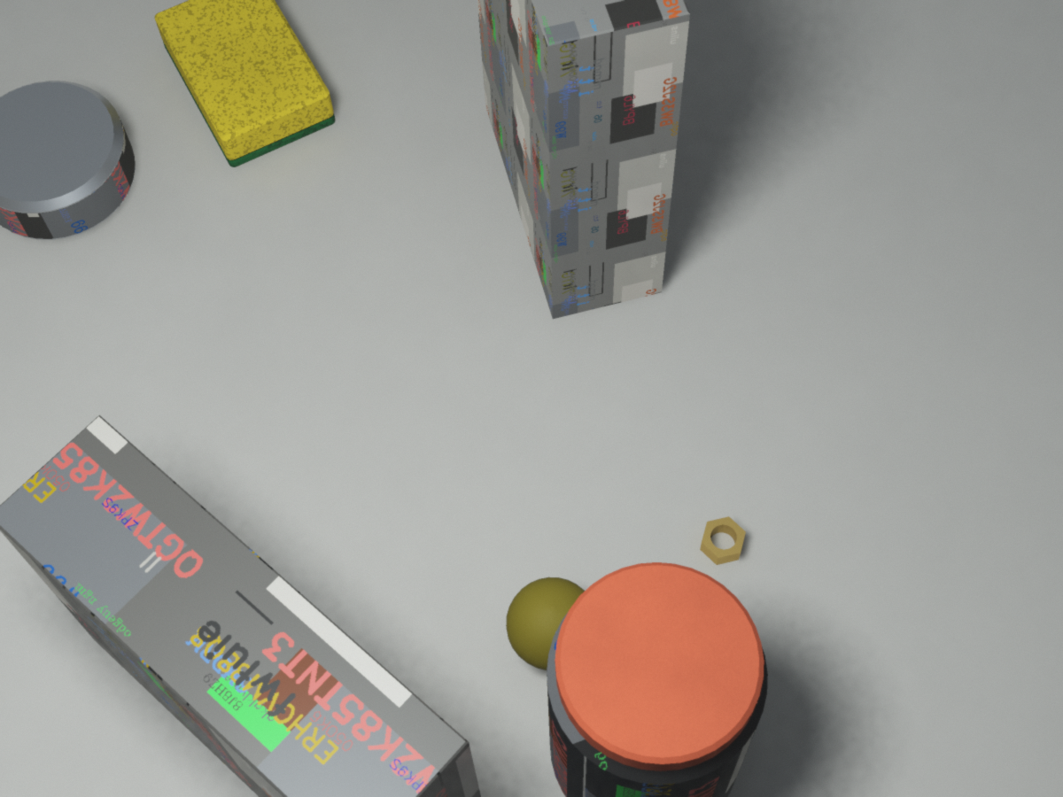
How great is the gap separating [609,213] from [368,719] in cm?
28.6

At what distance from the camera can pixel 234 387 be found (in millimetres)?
824

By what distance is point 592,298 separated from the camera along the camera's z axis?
0.829 m

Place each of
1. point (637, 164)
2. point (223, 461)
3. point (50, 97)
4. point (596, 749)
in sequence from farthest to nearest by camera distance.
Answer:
1. point (50, 97)
2. point (223, 461)
3. point (637, 164)
4. point (596, 749)

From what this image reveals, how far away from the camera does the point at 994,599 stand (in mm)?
765

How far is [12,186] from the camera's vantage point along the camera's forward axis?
0.840 metres

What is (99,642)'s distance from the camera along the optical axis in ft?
2.425

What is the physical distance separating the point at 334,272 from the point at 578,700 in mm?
329

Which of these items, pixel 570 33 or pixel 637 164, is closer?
pixel 570 33

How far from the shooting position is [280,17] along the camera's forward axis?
89.5 centimetres

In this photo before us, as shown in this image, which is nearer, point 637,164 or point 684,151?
point 637,164

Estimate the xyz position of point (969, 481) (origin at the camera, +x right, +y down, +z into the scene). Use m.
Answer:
(0.216, 0.041, 0.792)

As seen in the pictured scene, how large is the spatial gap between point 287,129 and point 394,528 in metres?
0.239

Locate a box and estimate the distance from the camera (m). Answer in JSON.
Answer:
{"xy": [588, 136], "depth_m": 0.700}

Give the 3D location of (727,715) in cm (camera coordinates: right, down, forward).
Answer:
(7.4, 11.9, 60.3)

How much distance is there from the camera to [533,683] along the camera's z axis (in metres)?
0.752

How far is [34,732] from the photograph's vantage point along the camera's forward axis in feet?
2.448

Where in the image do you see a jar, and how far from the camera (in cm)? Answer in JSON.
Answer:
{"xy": [654, 686], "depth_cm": 60.9}

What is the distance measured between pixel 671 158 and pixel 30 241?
0.360 meters
